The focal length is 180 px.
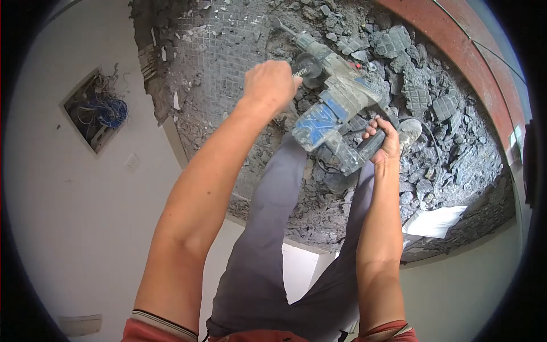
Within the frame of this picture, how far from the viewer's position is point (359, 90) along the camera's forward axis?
341 millimetres

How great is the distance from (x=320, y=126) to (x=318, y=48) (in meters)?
0.211

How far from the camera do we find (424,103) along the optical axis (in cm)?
35.3

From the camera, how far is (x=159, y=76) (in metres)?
0.669

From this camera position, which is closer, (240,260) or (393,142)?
(393,142)

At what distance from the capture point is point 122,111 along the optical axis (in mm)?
450

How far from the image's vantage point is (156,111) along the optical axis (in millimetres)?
805

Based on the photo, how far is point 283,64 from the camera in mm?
255

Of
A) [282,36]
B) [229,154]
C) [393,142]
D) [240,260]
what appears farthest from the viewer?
[282,36]

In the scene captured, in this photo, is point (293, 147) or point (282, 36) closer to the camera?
point (282, 36)

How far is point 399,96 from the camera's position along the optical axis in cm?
42.0

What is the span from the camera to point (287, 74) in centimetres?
25.4

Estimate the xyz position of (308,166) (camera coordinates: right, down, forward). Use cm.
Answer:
(18.3, 1.4, 83.9)

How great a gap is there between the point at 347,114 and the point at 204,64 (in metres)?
0.588

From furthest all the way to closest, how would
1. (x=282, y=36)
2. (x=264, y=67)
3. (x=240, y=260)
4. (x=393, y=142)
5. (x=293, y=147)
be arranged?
(x=293, y=147)
(x=282, y=36)
(x=240, y=260)
(x=393, y=142)
(x=264, y=67)

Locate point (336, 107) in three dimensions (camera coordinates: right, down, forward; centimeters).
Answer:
(14.7, -12.6, 36.1)

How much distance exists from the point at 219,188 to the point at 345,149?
0.314m

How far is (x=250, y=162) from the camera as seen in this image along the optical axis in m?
1.041

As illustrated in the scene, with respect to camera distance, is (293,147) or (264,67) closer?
(264,67)

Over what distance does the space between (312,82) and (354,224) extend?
452 millimetres

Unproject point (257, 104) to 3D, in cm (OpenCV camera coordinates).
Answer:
(-1.9, -8.5, 23.8)

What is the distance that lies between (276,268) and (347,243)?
0.697ft

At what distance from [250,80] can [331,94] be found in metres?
0.197
